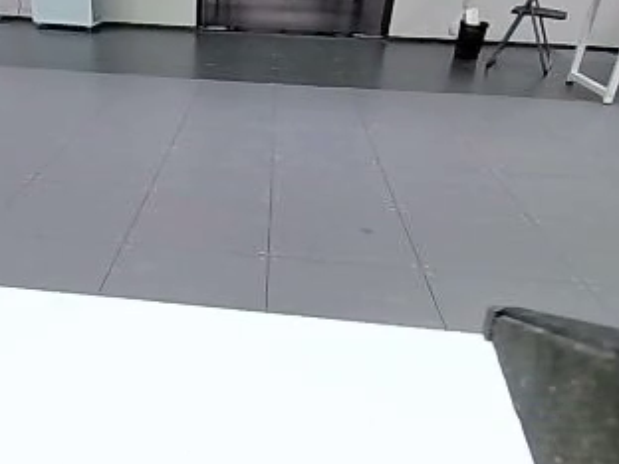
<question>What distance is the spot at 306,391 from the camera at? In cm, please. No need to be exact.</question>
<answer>The depth is 31 centimeters.</answer>
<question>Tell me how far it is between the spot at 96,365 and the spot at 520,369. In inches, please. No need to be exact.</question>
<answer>Around 10 inches, point to point.</answer>
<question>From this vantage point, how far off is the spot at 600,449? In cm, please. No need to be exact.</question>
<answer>Maybe 8 centimeters.</answer>
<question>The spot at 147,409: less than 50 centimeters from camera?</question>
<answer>yes</answer>
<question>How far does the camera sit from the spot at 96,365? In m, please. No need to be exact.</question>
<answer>Maybe 0.30 meters.</answer>
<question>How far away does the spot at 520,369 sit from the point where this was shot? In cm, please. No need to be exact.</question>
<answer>The camera is 9 centimeters from the spot at 520,369.</answer>
